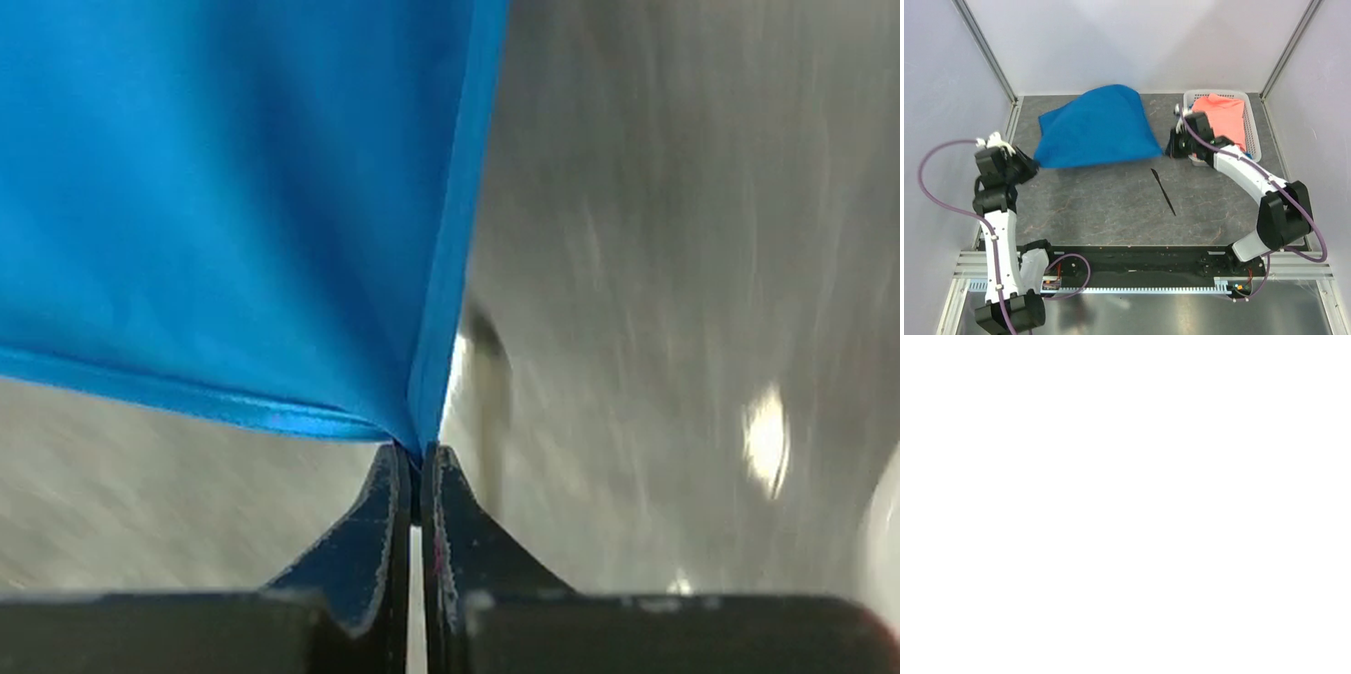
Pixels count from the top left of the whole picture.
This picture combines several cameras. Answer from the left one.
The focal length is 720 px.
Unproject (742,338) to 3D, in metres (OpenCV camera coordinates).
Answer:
(0.101, 0.000, 0.250)

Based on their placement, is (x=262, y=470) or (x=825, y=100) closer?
(x=825, y=100)

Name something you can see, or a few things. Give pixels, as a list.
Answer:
- napkin [179, 163]

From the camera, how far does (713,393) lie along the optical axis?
0.834 ft

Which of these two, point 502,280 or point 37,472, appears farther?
point 37,472

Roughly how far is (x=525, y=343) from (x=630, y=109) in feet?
0.30

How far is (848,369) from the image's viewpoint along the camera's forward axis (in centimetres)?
24.0

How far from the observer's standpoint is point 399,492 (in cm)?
11.3

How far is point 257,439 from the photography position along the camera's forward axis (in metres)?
0.32

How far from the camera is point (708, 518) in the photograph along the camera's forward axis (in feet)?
0.84

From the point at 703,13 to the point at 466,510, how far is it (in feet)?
0.70

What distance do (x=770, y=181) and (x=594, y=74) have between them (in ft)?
0.24

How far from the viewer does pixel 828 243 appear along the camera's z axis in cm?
23.9

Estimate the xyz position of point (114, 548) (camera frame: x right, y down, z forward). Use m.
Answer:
(-0.172, 0.109, 0.355)

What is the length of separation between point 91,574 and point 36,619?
0.39 meters

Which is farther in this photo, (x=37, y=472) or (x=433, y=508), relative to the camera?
(x=37, y=472)

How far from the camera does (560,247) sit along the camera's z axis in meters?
0.27

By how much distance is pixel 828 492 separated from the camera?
244mm
